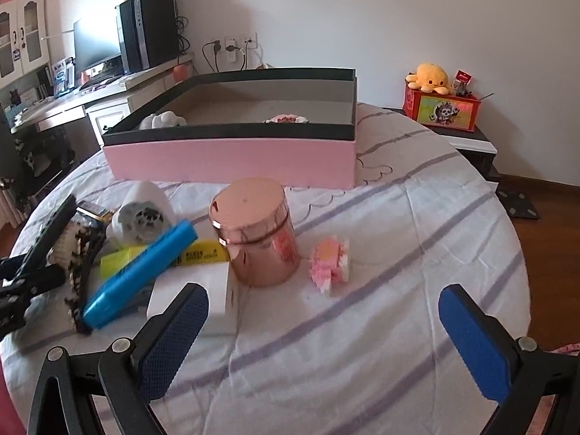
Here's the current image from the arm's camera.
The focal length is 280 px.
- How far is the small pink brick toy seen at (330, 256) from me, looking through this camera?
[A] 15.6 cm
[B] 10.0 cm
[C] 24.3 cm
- A
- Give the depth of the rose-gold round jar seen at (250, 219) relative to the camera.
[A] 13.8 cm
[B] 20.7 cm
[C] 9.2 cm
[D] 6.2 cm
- A
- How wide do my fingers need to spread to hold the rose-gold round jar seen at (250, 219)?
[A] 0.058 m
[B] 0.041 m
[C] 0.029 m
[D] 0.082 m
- B
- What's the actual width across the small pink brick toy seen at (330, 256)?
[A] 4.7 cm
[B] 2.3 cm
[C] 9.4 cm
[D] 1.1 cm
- B
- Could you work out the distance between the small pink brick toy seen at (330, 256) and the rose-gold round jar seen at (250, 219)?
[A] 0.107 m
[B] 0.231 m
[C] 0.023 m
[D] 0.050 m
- D
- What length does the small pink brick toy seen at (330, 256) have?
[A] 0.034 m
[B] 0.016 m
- A
